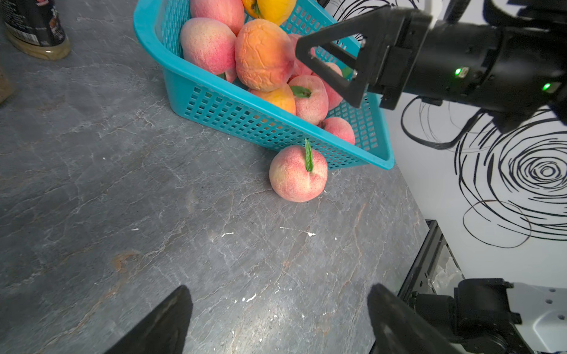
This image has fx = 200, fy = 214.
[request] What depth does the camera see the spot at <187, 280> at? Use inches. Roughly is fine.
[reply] Looks like 8 in.
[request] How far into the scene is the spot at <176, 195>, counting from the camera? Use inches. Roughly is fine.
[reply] About 9 in.
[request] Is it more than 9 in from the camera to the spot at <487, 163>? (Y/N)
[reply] Y
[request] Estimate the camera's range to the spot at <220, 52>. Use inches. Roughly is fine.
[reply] 9 in.
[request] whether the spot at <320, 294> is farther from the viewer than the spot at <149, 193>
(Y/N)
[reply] Y
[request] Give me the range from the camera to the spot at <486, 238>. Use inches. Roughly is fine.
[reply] Somewhere near 21 in.
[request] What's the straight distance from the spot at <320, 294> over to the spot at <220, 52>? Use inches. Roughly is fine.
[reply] The distance is about 13 in.
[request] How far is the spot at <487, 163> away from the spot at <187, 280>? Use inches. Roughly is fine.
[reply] My estimate is 27 in.
